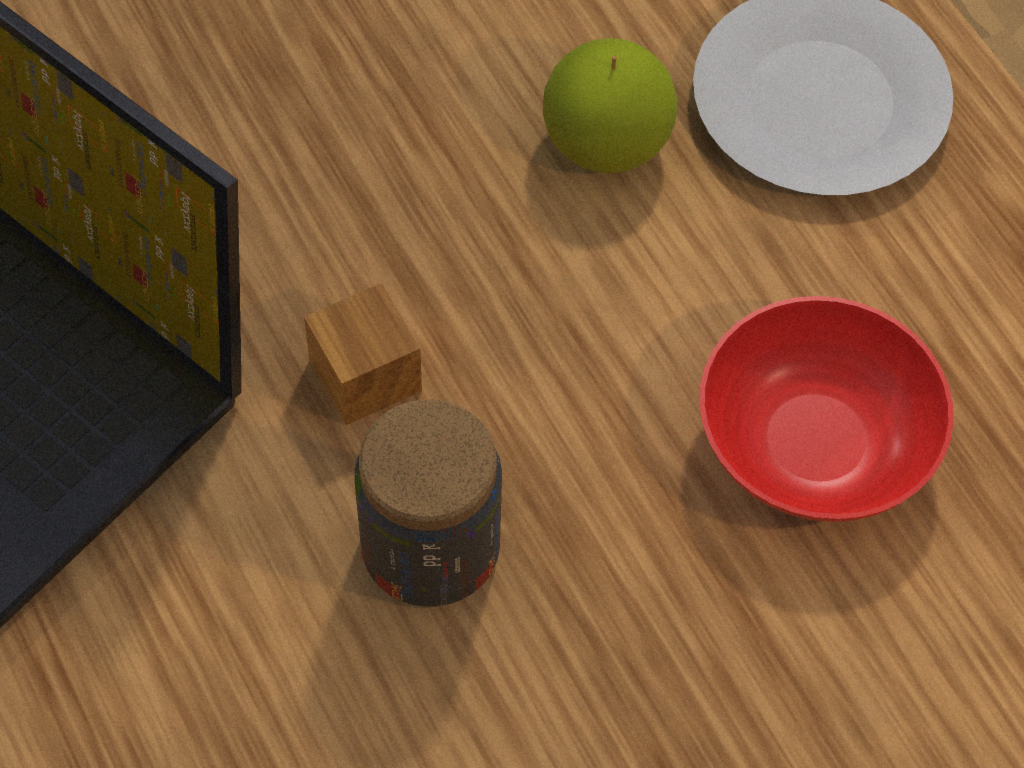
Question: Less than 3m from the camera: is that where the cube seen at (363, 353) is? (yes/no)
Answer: yes

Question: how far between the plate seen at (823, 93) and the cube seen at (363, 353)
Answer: about 0.37m

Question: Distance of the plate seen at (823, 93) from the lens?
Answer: about 1.42m

